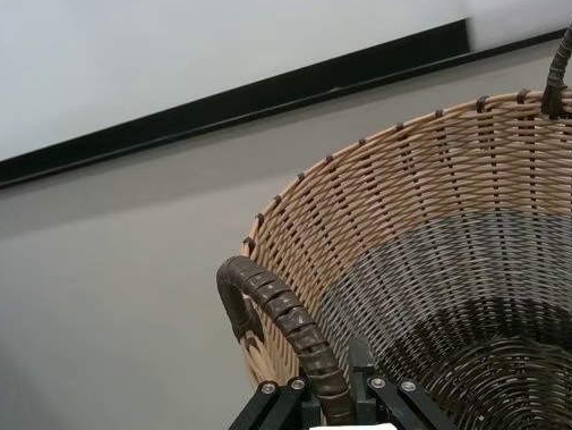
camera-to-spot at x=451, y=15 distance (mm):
536
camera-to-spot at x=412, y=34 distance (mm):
536
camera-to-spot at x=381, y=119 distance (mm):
572
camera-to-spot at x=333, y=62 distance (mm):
528
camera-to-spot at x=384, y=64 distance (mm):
539
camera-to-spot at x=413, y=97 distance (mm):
562
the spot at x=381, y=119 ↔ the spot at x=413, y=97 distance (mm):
50
